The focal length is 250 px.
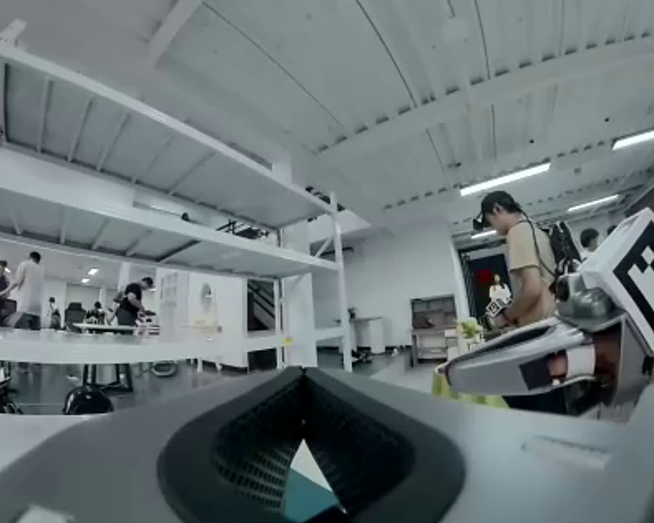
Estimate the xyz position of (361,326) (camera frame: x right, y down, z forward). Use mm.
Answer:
(682, 1284, 4896)

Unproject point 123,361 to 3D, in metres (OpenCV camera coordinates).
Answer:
(-0.551, 0.283, 0.537)

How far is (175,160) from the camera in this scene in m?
0.993

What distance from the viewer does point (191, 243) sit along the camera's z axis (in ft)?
3.138

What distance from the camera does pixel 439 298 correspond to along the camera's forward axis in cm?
460.8

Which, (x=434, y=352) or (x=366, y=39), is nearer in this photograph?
(x=366, y=39)

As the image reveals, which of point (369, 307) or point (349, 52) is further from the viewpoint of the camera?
point (369, 307)

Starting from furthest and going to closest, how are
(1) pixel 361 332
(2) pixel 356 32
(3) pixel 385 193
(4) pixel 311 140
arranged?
1. (1) pixel 361 332
2. (3) pixel 385 193
3. (4) pixel 311 140
4. (2) pixel 356 32

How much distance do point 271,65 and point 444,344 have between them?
16.127 ft

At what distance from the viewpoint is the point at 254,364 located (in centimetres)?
357.5

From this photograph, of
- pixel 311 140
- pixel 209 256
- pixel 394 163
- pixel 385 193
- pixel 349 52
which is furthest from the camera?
pixel 385 193

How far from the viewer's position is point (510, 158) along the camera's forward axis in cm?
289.6

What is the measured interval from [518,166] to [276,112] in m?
3.463

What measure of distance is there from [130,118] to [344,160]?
2.094 metres

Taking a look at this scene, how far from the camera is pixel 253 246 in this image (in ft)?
3.453

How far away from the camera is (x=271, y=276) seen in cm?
182.4

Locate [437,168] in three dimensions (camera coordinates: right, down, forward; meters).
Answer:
(1.473, -1.213, 3.079)

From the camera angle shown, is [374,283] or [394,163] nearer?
[394,163]

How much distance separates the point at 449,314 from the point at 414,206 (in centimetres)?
215.7

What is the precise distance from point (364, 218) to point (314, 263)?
254.7 centimetres

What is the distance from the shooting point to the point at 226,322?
369.1 cm

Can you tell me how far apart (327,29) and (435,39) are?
79.4cm

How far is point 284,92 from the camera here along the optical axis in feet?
5.742
